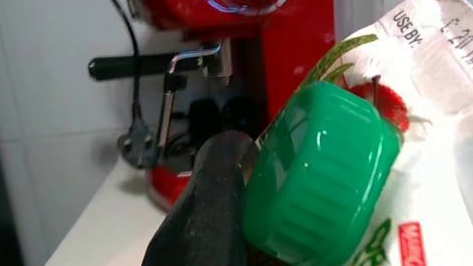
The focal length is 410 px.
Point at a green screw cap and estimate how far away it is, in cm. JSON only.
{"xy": [320, 175], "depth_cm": 6.0}
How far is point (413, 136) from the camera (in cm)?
6.7
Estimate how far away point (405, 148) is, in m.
0.066
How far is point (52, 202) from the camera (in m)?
0.606
